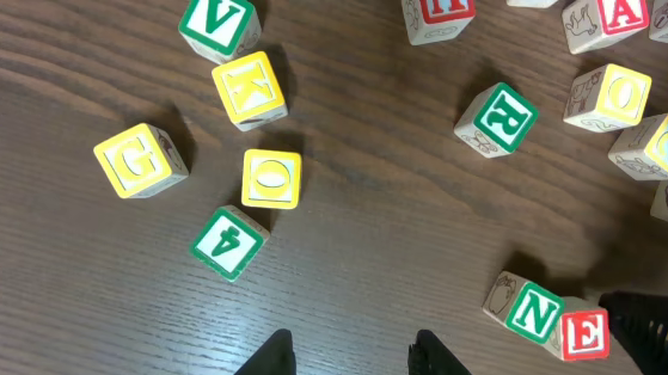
Prompt: Tell me the width of the yellow block at pixel <270, 166> in the real world.
A) 30 mm B) 16 mm
Response: A

Prompt: Distance of the cream cube at pixel <655, 148> from the lens?
A) 226 mm B) 28 mm C) 56 mm D) 113 mm
Response: A

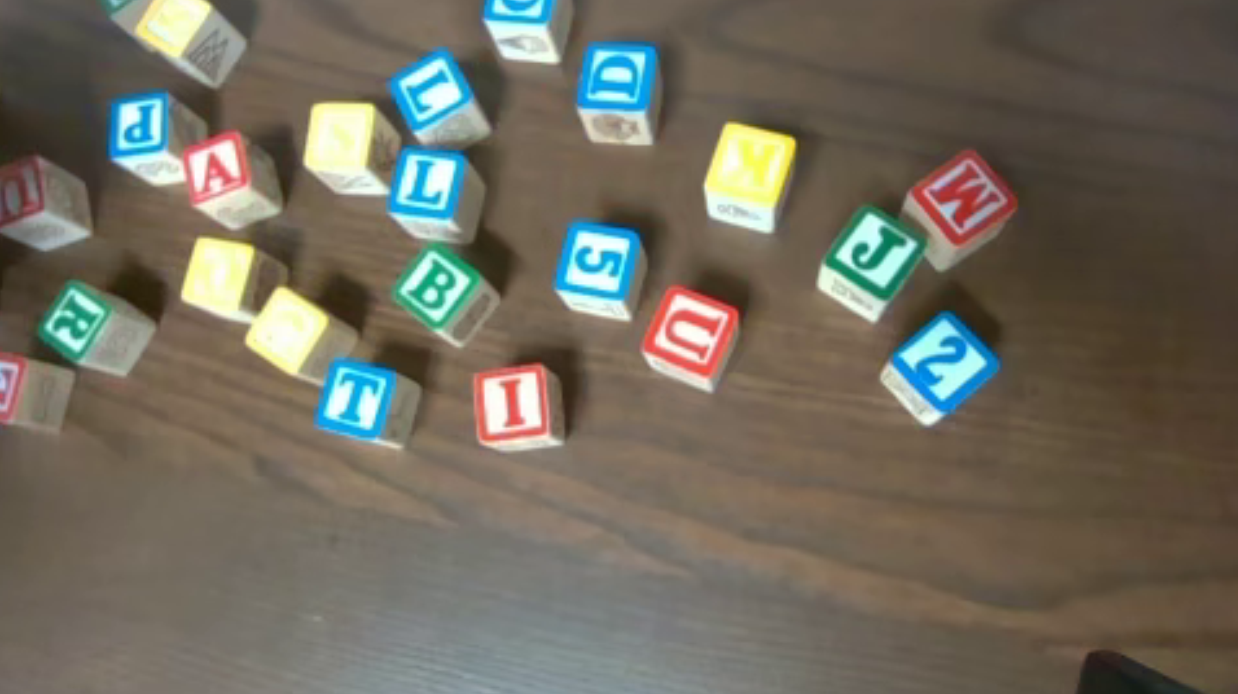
Prompt: Tell me the width of the red-faced cube at pixel <690, 340> in the real world.
A) 33 mm B) 11 mm C) 19 mm D) 6 mm
Response: A

Prompt: Distance of the red-faced cube at pixel <690, 340> from the lens?
A) 227 mm B) 330 mm
Response: B

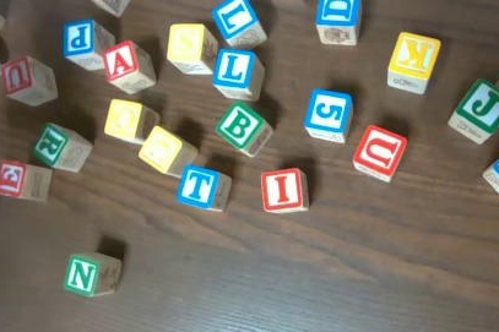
Prompt: Distance of the red-faced cube at pixel <383, 145> from the lens?
A) 93 mm B) 53 mm C) 284 mm D) 162 mm
Response: C

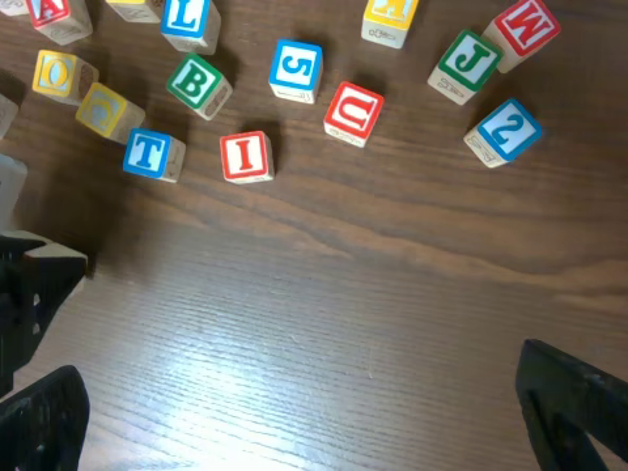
Prompt: Distance of the red-faced cube at pixel <356, 104> from the lens?
A) 270 mm B) 90 mm C) 156 mm D) 52 mm
Response: A

